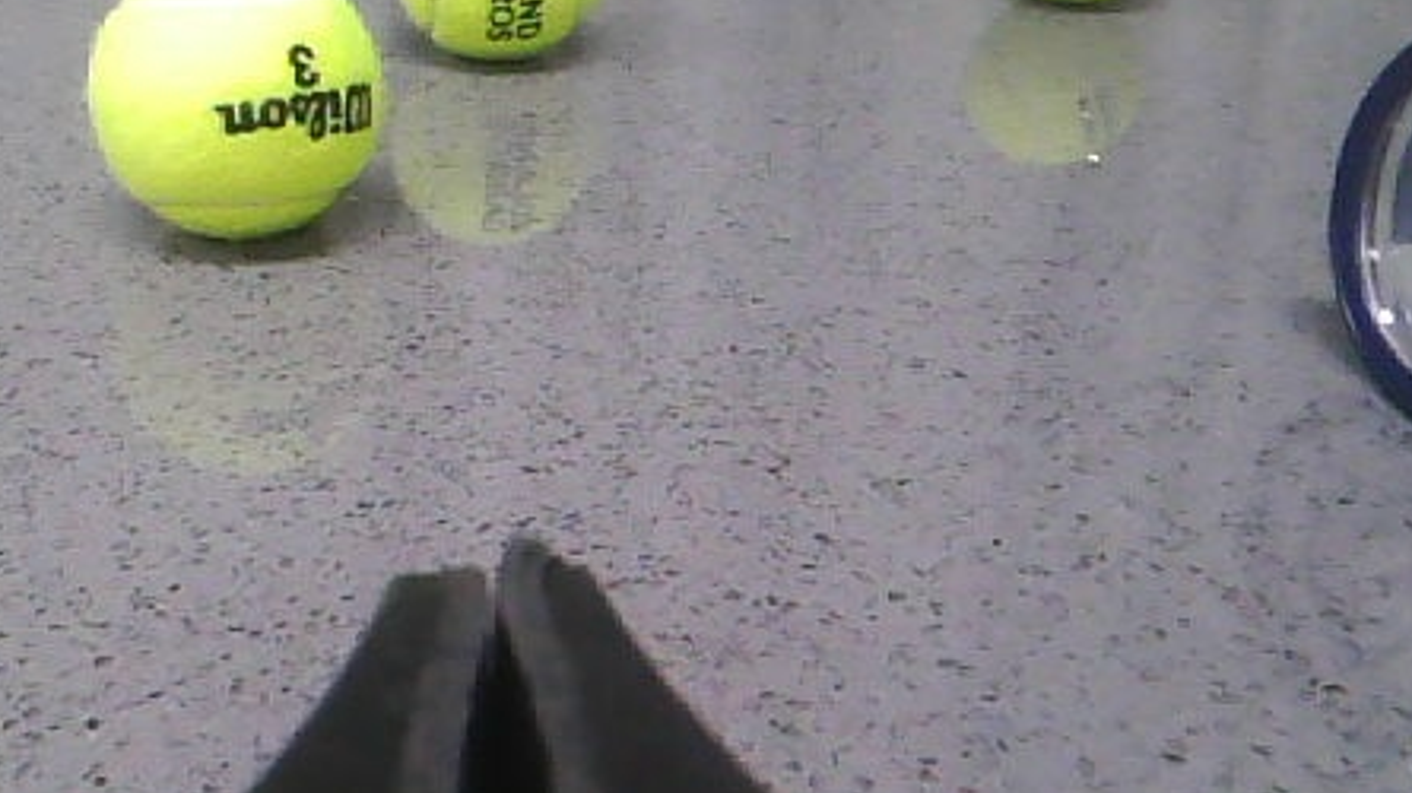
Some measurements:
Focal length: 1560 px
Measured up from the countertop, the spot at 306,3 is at 2 inches.
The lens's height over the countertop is 6 inches.
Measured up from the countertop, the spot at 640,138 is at 0 inches.
